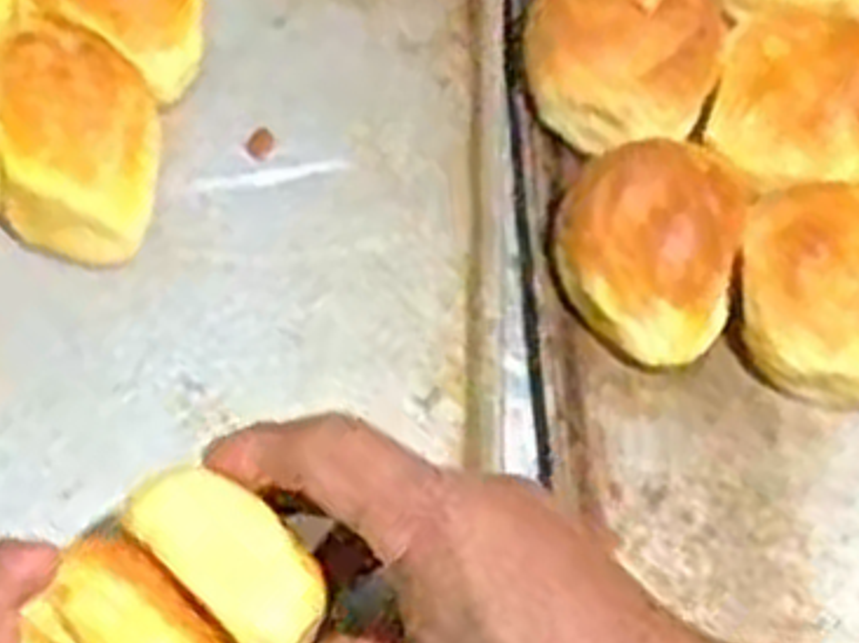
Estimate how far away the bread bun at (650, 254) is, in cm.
56.8
